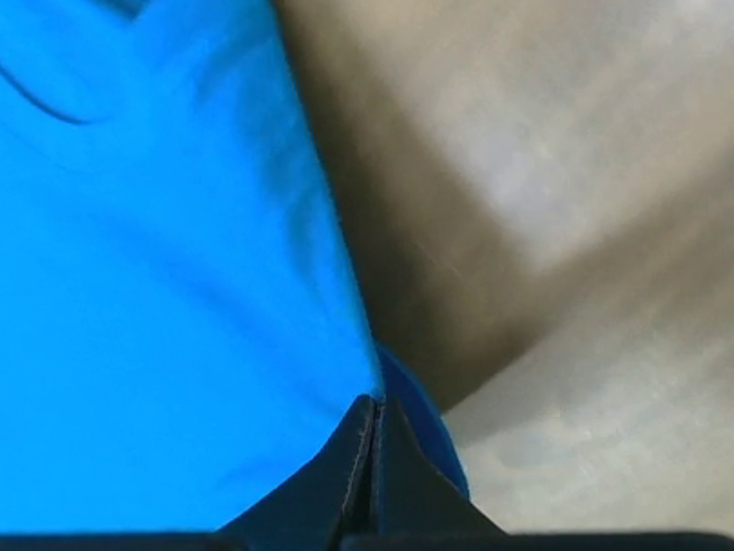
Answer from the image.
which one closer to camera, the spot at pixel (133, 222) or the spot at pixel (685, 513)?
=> the spot at pixel (685, 513)
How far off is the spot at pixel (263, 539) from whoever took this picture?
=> approx. 0.077 m
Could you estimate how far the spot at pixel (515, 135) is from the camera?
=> approx. 0.174 m
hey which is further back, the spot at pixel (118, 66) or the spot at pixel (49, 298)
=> the spot at pixel (49, 298)
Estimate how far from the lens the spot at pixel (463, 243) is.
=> approx. 0.189 m
